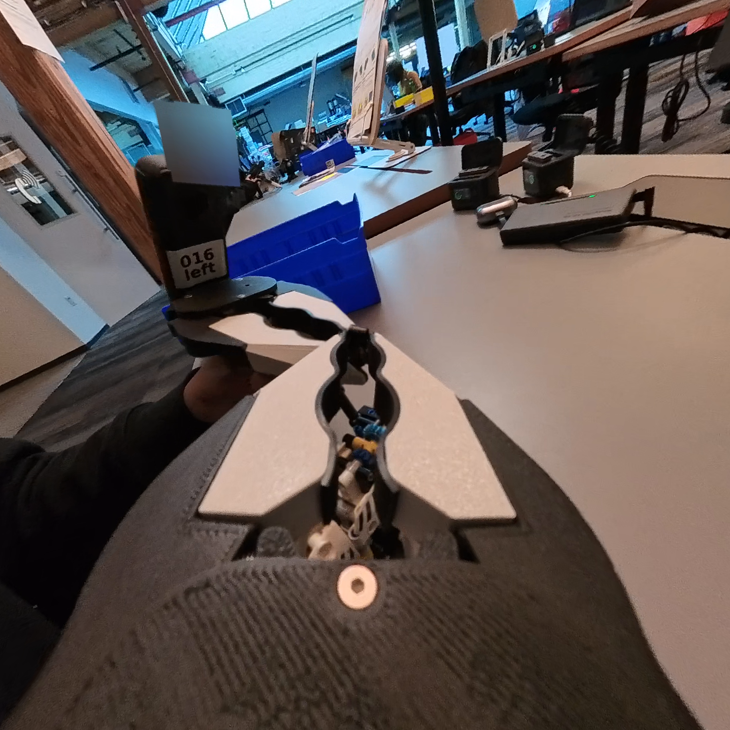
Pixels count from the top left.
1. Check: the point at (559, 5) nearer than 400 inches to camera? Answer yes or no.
Yes
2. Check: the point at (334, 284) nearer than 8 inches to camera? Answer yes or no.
No
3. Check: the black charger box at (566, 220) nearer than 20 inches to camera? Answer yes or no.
Yes
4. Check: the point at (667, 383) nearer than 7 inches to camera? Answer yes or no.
No
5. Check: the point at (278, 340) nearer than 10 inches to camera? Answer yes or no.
Yes
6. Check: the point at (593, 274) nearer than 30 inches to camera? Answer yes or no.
Yes
